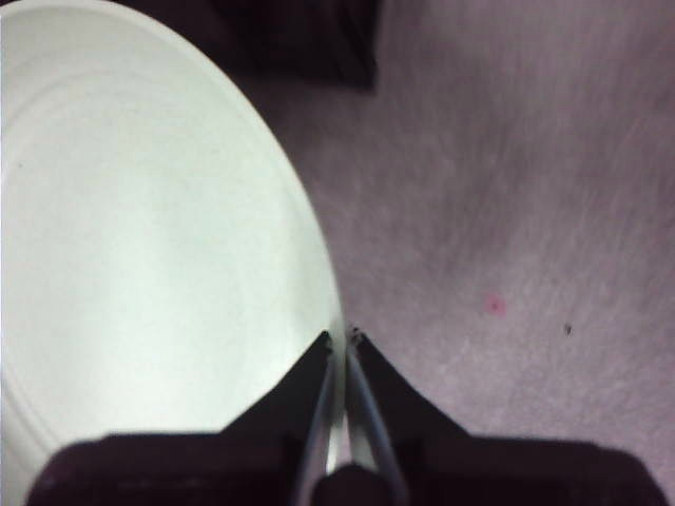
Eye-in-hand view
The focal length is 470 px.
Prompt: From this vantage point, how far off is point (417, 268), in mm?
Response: Its depth is about 269 mm.

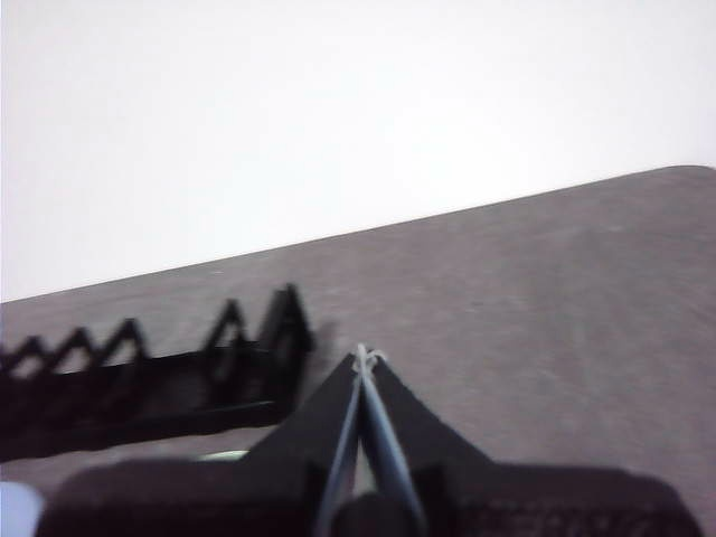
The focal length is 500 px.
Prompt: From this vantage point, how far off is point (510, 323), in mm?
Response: Its depth is about 487 mm.

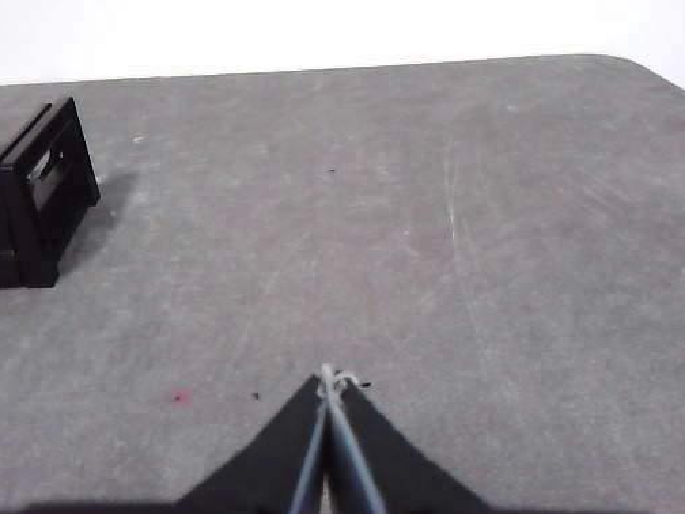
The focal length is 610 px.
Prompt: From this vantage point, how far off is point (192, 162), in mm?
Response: Its depth is about 508 mm.

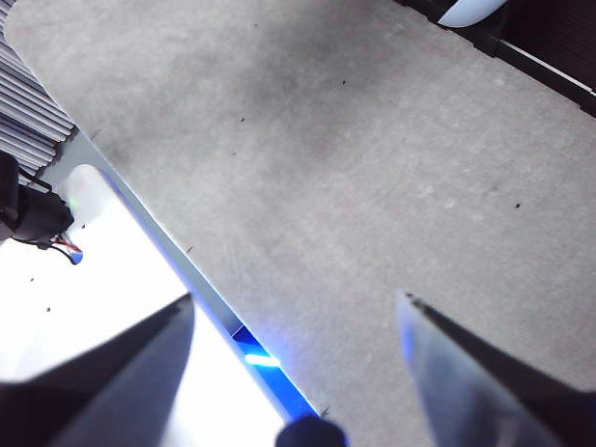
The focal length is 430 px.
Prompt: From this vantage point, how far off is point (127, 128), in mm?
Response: Its depth is about 551 mm.

